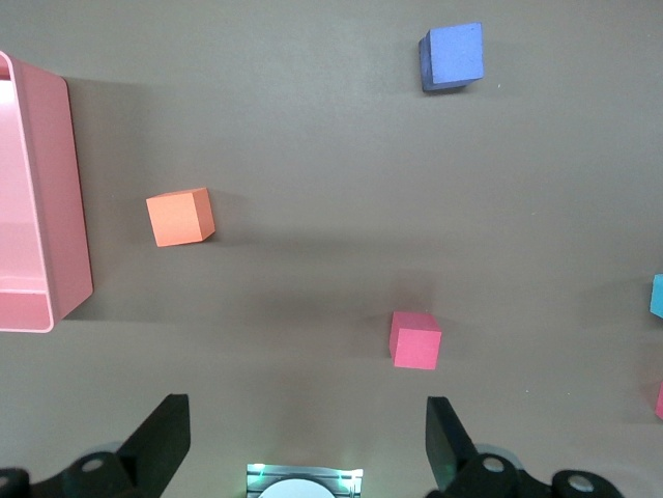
Prompt: How far ahead of your fingertips is the block at x=180, y=215, counting only the way the gripper faces?
(a) 18.2 centimeters
(b) 34.0 centimeters
(c) 63.5 centimeters
(d) 9.8 centimeters
Response: b

Prompt: The block at x=180, y=215, relative to the gripper: left side or right side?
(a) left
(b) right
Response: a

